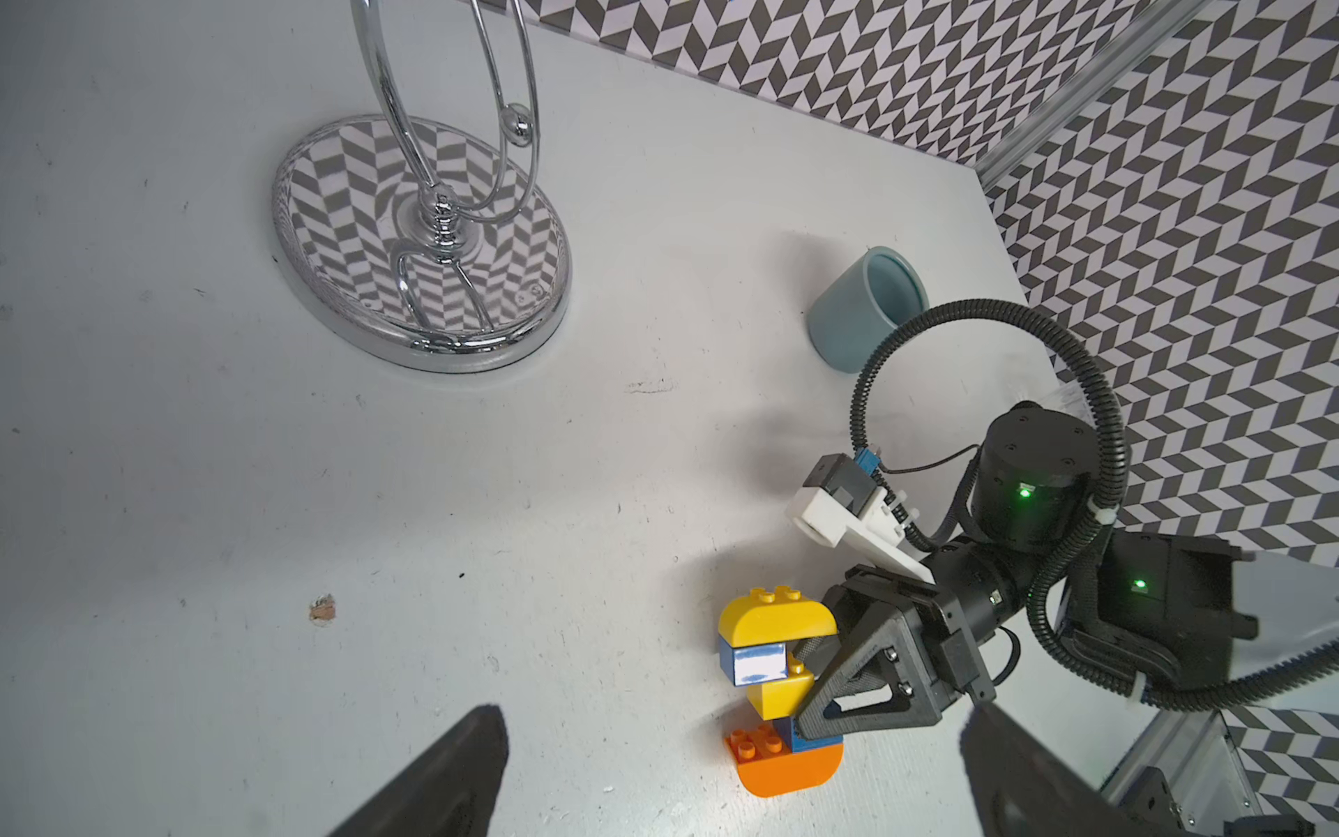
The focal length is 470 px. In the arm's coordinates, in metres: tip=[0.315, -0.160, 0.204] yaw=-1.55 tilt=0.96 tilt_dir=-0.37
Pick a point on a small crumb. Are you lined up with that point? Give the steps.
Small crumb: at (323, 608)
Going straight down, the gripper lands at: (533, 674)
Offset right in the image: about -0.096 m
Offset up in the image: about 0.028 m
Image right, in the arm's axes = (cos(yaw), sin(yaw)) = (cos(-1.55), sin(-1.55)) = (0.021, -1.000)
Image up, in the arm's axes = (-sin(yaw), cos(yaw)) = (1.000, 0.021)
Move = offset right * image right + offset up * image up = -0.096 * (0.021, -1.000) + 0.028 * (1.000, 0.021) = (0.026, 0.097) m
New position = tip + move = (0.315, -0.160) + (0.026, 0.097) = (0.341, -0.063) m
Distance to move = sqrt(0.026^2 + 0.097^2) = 0.100 m
Lined up (within 0.02 m)? 0.100 >= 0.02, so no
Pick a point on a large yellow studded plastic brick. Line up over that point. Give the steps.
Large yellow studded plastic brick: at (764, 617)
Going straight down, the gripper lands at: (533, 674)
Offset right in the image: about 0.112 m
Offset up in the image: about 0.028 m
Image right, in the arm's axes = (cos(yaw), sin(yaw)) = (cos(-1.55), sin(-1.55)) = (0.021, -1.000)
Image up, in the arm's axes = (-sin(yaw), cos(yaw)) = (1.000, 0.021)
Move = offset right * image right + offset up * image up = 0.112 * (0.021, -1.000) + 0.028 * (1.000, 0.021) = (0.030, -0.111) m
New position = tip + move = (0.315, -0.160) + (0.030, -0.111) = (0.345, -0.271) m
Distance to move = sqrt(0.030^2 + (-0.111)^2) = 0.115 m
Lined up already (within 0.02 m)? 0.115 >= 0.02, so no
